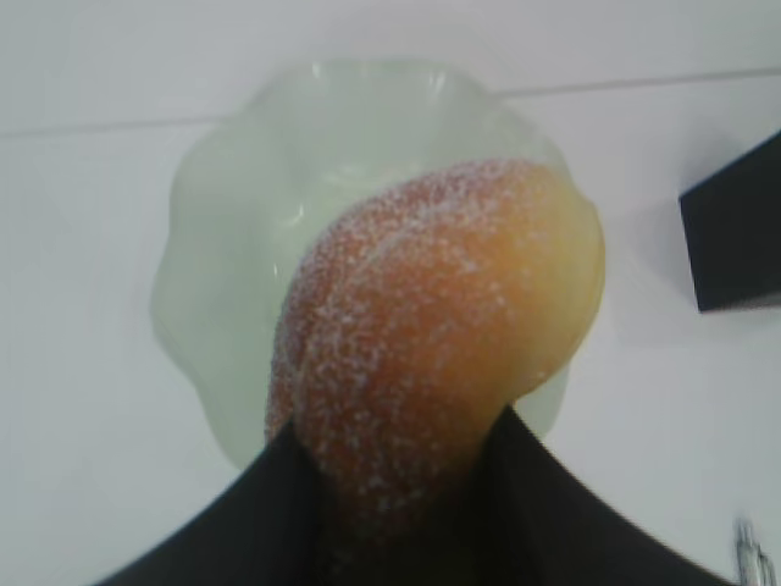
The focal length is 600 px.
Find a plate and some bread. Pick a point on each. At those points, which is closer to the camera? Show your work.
Plate: at (209, 281), depth ≈ 30.4 cm
Bread: at (427, 354), depth ≈ 8.6 cm
Compare the depths: 8.6 < 30.4
Closer to the camera: bread
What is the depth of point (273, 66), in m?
0.370
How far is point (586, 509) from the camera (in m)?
0.077
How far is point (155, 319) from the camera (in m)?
0.286
